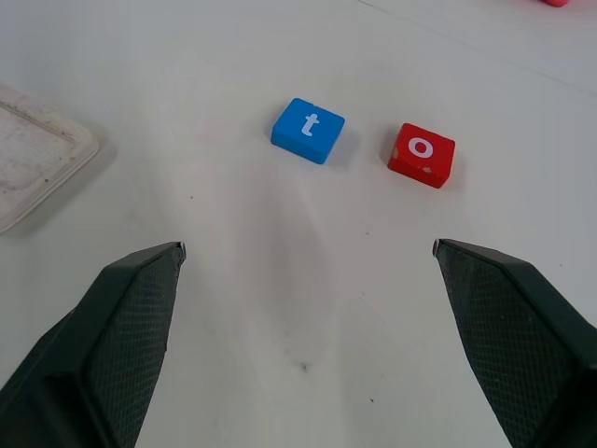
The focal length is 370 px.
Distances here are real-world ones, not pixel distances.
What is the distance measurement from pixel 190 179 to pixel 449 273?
13.6 centimetres

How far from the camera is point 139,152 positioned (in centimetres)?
19.4

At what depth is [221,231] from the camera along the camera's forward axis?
0.582 feet

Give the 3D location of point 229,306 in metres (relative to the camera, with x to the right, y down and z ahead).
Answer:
(-0.027, 0.035, 0.156)

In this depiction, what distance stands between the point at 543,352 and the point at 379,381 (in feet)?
0.309

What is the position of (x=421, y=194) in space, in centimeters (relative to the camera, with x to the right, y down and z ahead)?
(7.1, -1.6, 20.3)

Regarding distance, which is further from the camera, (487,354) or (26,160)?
(26,160)

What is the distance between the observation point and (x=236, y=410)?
13.4cm

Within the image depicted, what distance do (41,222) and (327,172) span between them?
14.2 cm

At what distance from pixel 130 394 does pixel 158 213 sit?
0.120m

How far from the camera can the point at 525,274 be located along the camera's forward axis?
2.85 inches

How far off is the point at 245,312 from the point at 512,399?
106 mm

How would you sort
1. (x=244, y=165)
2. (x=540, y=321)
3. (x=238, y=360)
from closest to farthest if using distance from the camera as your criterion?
(x=540, y=321) → (x=238, y=360) → (x=244, y=165)

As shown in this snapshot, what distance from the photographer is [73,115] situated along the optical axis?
0.655 feet

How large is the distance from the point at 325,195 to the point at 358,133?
0.168ft

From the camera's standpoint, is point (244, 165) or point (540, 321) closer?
point (540, 321)

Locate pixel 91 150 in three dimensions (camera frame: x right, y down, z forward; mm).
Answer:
(-103, -37, 188)

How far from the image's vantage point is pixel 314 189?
196mm

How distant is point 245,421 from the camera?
0.133 metres

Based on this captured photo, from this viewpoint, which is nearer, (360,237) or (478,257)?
(478,257)

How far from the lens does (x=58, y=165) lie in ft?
0.591

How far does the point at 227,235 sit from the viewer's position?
0.177m

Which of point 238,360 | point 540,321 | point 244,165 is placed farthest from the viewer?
point 244,165
